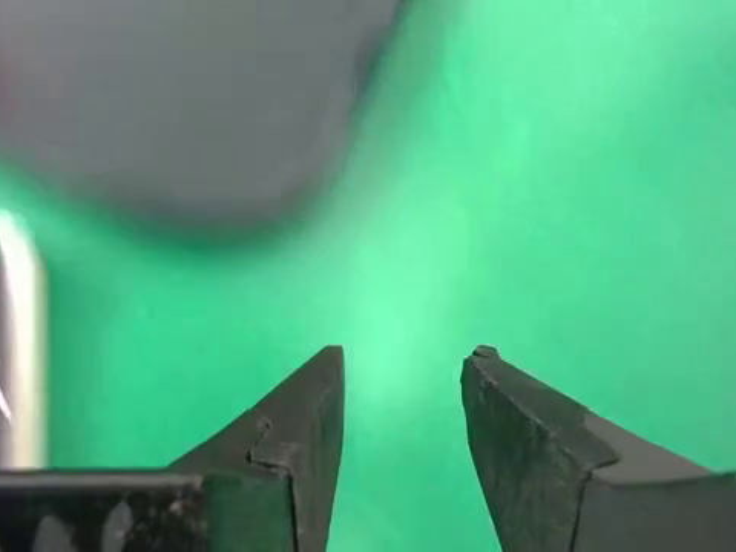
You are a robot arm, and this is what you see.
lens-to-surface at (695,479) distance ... 4.3cm
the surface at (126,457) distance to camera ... 22.8cm
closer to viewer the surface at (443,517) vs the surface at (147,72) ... the surface at (443,517)
